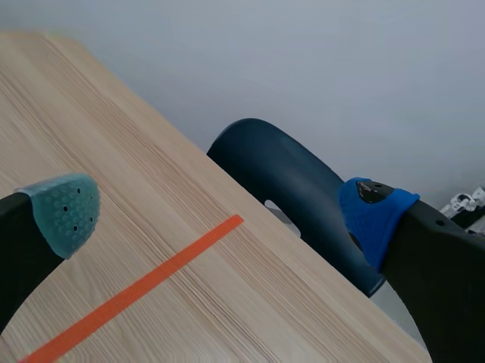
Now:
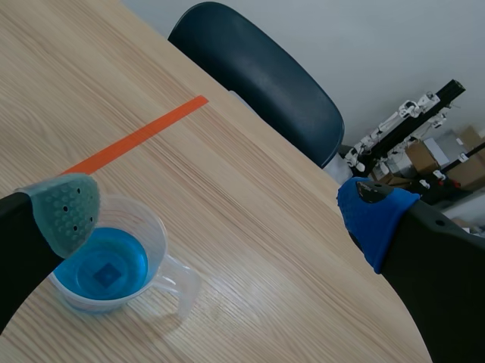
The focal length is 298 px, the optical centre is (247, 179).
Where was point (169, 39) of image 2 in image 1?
[208, 154]
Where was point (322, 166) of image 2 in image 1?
[369, 294]
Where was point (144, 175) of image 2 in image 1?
[167, 318]
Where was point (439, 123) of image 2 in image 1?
out of view
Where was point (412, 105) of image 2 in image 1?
[466, 198]
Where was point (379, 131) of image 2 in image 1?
hidden
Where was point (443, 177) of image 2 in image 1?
out of view
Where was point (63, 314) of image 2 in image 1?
out of view
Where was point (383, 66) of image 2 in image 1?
[429, 159]
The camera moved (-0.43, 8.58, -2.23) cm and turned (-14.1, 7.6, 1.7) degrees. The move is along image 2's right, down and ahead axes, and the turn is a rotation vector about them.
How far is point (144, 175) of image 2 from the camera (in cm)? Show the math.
Same point in image 1: (167, 318)
Lens distortion: small
With the camera's turn undone = (167, 318) rotated by (14.1, -7.6, -1.7) degrees = (134, 243)
Parallax in y = 243 - 175 = 68 px
Pixels from centre = 243 - 179 = 64 px
Depth = (focal length * move down - pixels from centre * move ahead) / parallax = (298 * 8.58 - 64 * (-2.23)) / 68 = (2556.84 - (-142.72)) / 68 = 2699.56 / 68 = 39.7 cm
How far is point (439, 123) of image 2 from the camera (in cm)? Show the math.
Same point in image 1: out of view, so can't triangulate
Depth by eye ~ 158.6 cm
